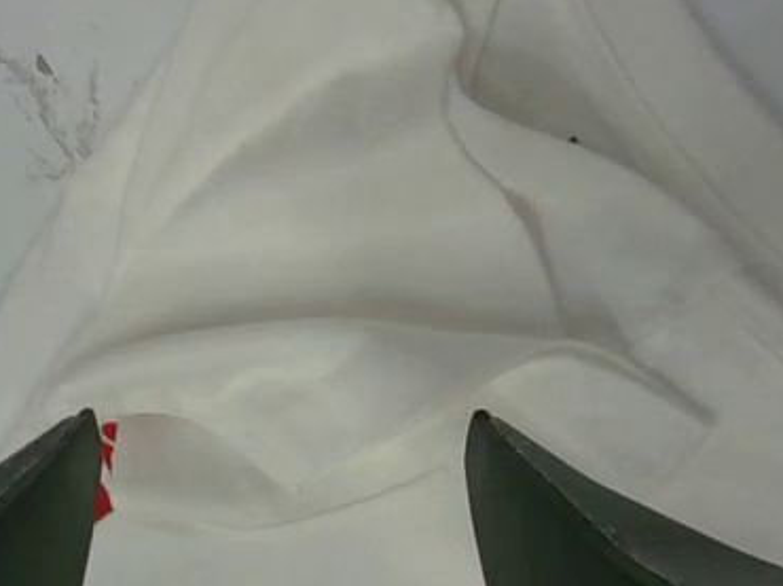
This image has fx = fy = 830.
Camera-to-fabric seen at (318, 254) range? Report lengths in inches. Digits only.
11.2
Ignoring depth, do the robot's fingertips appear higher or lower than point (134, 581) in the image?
higher
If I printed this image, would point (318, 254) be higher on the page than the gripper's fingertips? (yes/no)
yes
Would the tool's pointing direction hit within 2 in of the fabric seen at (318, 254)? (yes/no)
no
